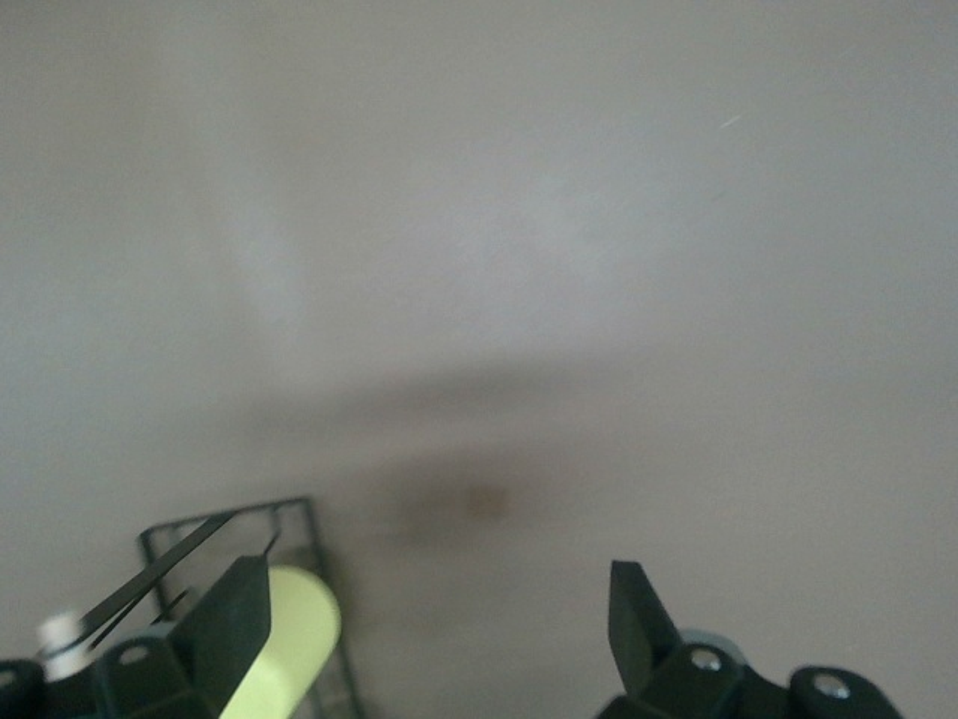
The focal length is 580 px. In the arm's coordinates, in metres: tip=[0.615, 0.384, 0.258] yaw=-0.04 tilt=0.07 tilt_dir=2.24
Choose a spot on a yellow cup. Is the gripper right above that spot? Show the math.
Yellow cup: pixel (294, 640)
Where the gripper would land: (480, 419)
Error right in the picture ≈ -0.089 m
Error up in the picture ≈ -0.087 m
Picture right, in the arm's axes = (cos(yaw), sin(yaw)) = (cos(-0.04), sin(-0.04)) = (0.999, -0.040)
Picture up, in the arm's axes = (-sin(yaw), cos(yaw)) = (0.040, 0.999)
Move = error right * picture right + error up * picture up = -0.089 * (0.999, -0.040) + (-0.087) * (0.040, 0.999) = (-0.092, -0.083) m
Target = tip + move = (0.615, 0.384) + (-0.092, -0.083) = (0.523, 0.301) m
Length of the move = sqrt((-0.092)^2 + (-0.083)^2) = 0.124 m
Lined up (within 0.02 m)? 0.124 >= 0.02, so no
